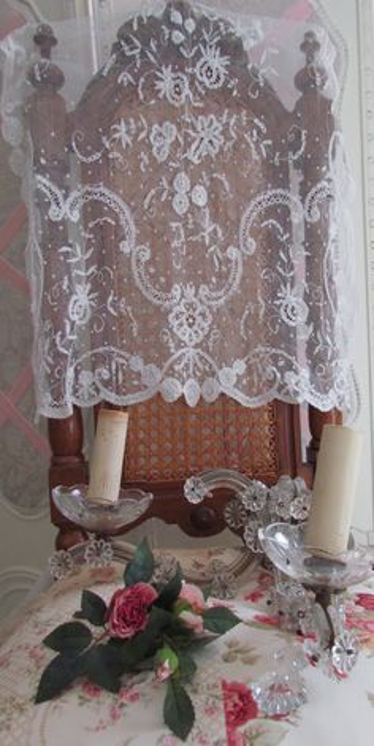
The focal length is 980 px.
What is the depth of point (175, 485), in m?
1.373
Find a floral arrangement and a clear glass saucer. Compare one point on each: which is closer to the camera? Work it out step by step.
Floral arrangement: at (137, 637), depth ≈ 92.6 cm
Clear glass saucer: at (100, 512), depth ≈ 109.6 cm
Depths: 92.6 < 109.6
Closer to the camera: floral arrangement
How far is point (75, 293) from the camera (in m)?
1.306
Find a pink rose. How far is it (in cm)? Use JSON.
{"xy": [130, 610], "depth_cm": 93.2}
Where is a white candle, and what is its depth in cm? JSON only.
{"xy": [333, 490], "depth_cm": 88.7}
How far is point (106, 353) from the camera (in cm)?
131.5
